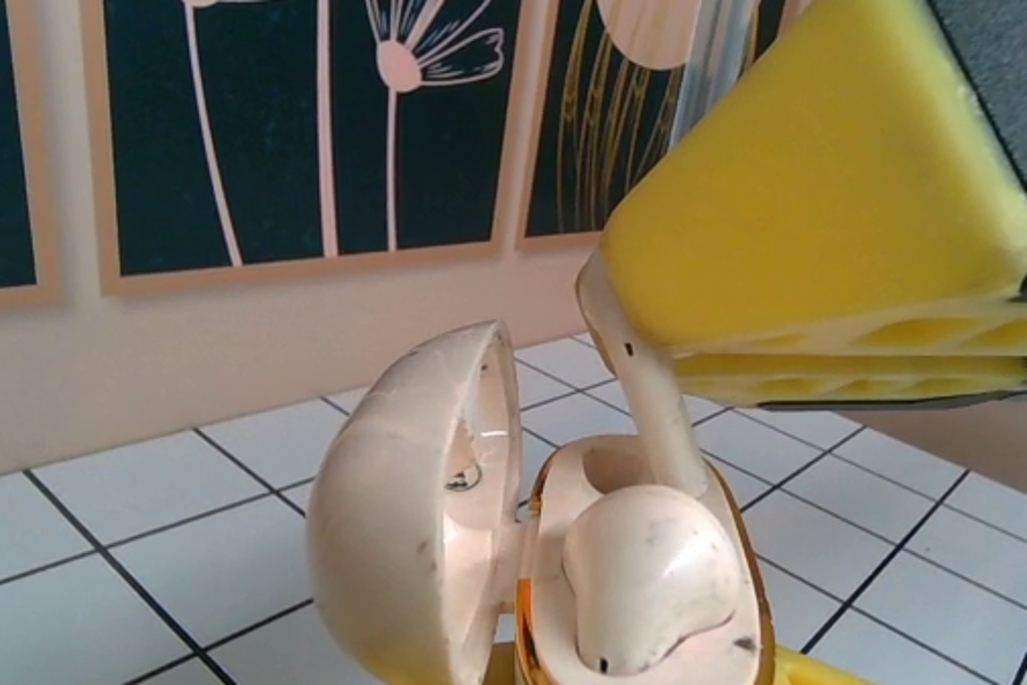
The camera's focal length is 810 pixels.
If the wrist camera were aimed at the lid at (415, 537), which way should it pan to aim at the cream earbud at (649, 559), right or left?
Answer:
right
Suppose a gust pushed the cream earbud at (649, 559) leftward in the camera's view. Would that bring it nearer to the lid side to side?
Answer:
yes
